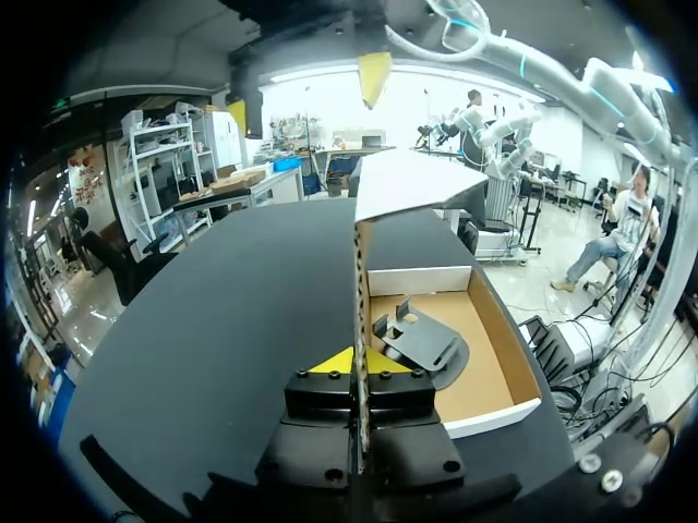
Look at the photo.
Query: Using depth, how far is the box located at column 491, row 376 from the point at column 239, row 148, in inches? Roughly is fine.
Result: Just about 187in.
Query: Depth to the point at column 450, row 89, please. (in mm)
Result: I'd estimate 3198mm.
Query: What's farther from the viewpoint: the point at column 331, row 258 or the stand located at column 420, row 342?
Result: Probably the point at column 331, row 258.
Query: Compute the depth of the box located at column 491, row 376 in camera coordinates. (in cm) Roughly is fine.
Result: 19cm from the camera.
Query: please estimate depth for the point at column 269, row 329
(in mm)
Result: About 271mm from the camera.
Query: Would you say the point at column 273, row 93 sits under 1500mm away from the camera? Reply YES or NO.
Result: NO
